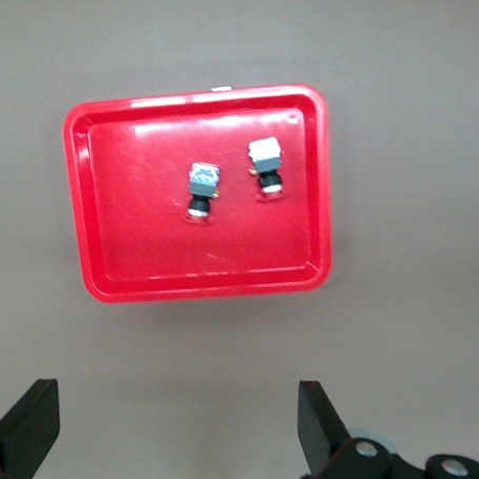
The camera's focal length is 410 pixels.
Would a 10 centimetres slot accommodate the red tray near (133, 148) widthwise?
no

